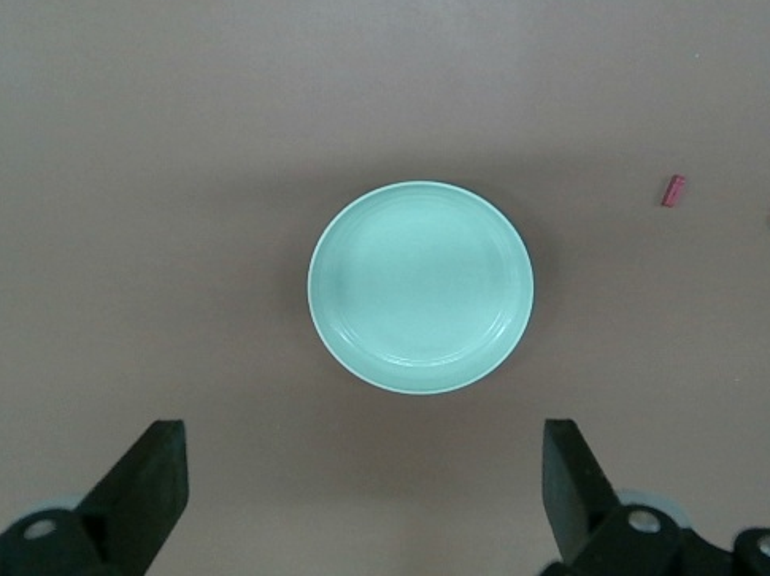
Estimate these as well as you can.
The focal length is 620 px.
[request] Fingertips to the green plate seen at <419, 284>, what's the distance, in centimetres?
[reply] 39.5 centimetres.
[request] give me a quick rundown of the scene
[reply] A round, pale green plate sits near the middle of a plain grey-brown surface, with soft shadows around it. A small reddish-pink cylindrical piece lies off to the upper right. Two black gripper fingers poke in from the bottom corners.
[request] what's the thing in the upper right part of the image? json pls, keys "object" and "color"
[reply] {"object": "small cylindrical piece, exact identity unclear", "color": "reddish pink"}
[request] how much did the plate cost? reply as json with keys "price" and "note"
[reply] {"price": null, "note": "can't tell the price from a photo"}
